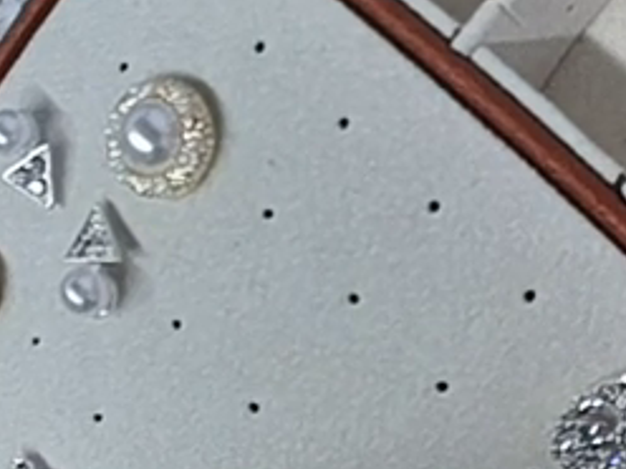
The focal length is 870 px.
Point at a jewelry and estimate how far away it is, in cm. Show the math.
Location: (160, 134)
Edge pixels: (160, 76), (160, 197)
Apparent span = 197 - 76 = 121 px
True span ≈ 1.5 cm
Depth = focal length * true span / apparent span = 870 * 1.5 / 121 = 10.8 cm
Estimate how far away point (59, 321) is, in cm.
11.5
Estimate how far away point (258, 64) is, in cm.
10.4
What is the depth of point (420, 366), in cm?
9.4
